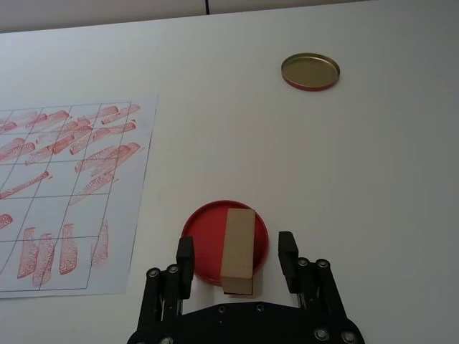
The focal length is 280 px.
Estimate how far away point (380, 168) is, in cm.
25.6
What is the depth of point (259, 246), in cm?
21.3
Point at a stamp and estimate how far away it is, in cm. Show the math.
Pixel: (239, 246)
Endpoints: (236, 293), (239, 209)
Size in pixels = sqrt((239 - 236)^2 + (293 - 209)^2) = 84 px
Actual size ≈ 5.3 cm
Depth = focal length * actual size / size in pixels = 280 * 5.3 / 84 = 17.7 cm
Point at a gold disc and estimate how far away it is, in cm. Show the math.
Pixel: (309, 70)
Endpoints: (281, 72), (339, 72)
Size in pixels = 339 - 281 = 58 px
Actual size ≈ 6.7 cm
Depth = focal length * actual size / size in pixels = 280 * 6.7 / 58 = 32.3 cm
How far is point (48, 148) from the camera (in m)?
0.28
